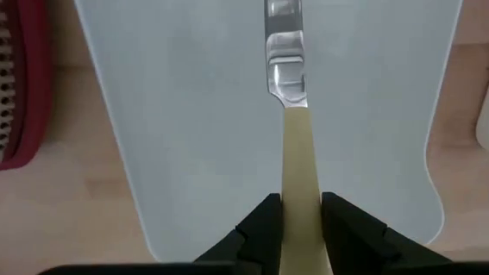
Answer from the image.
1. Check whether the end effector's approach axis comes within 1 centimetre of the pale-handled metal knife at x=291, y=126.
no
